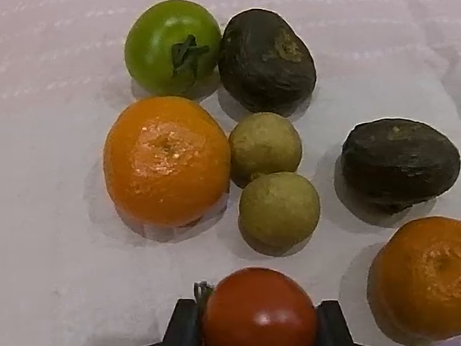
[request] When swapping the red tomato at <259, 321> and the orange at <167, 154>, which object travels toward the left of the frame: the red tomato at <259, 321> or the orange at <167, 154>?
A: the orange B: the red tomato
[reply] B
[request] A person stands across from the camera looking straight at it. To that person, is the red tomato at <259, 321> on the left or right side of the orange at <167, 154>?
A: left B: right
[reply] A
